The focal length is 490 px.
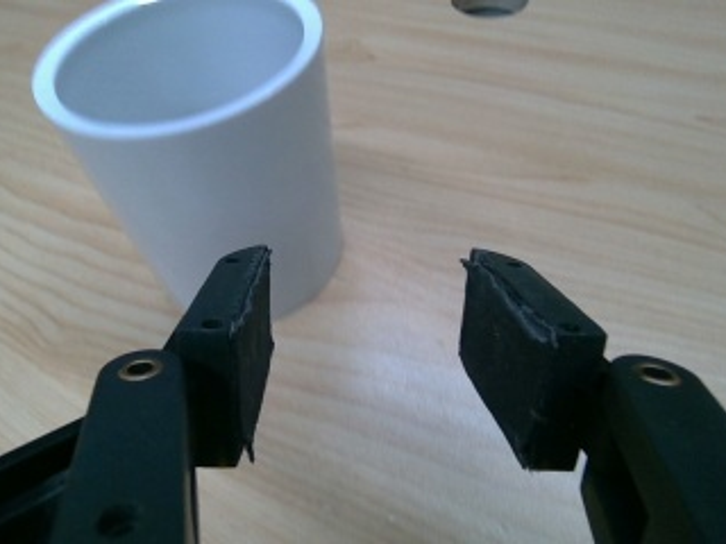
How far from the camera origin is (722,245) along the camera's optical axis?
20.4 cm

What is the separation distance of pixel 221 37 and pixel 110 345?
0.125 metres

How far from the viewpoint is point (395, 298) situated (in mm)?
196

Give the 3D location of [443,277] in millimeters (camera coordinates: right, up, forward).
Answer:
(32, -2, 201)

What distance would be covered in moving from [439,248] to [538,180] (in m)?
0.062

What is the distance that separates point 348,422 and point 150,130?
0.110 m

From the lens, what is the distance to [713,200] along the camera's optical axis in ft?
0.717

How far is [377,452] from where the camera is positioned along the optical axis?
161mm

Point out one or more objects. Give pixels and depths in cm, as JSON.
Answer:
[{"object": "cup", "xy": [212, 171], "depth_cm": 13.0}]

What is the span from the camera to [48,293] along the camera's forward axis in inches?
8.08

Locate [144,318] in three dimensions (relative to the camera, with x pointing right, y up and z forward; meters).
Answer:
(-0.090, -0.019, 0.195)

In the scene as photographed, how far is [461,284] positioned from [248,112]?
0.367 ft

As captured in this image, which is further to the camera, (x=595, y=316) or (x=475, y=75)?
(x=475, y=75)

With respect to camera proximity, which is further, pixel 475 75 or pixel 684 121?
pixel 475 75

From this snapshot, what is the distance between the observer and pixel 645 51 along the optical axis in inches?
11.25

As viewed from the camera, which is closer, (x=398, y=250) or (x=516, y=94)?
(x=398, y=250)

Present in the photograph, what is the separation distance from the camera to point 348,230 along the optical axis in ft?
0.716

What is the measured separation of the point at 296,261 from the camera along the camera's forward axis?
17.5 cm
